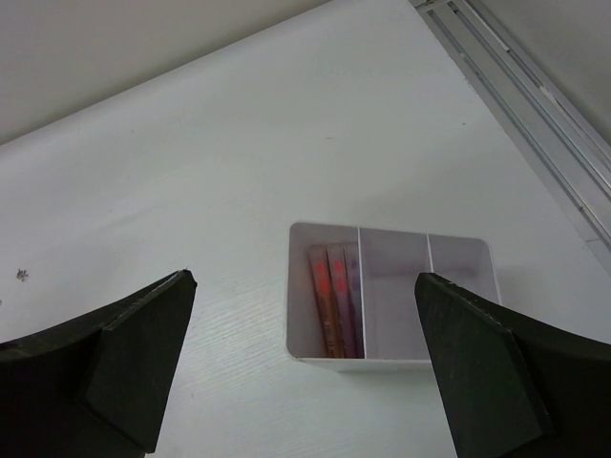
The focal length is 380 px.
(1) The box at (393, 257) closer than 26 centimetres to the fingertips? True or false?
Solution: true
